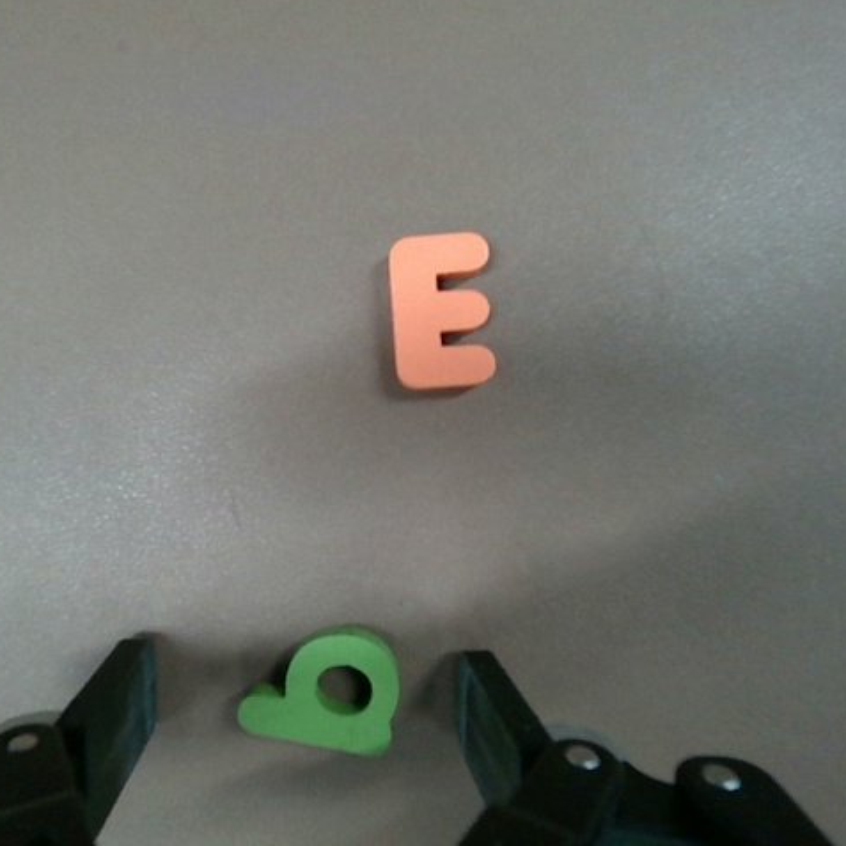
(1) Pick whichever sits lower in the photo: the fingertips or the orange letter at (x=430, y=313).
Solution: The fingertips
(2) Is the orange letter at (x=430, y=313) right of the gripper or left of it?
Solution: Right!
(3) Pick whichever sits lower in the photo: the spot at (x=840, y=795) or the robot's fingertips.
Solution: The spot at (x=840, y=795)
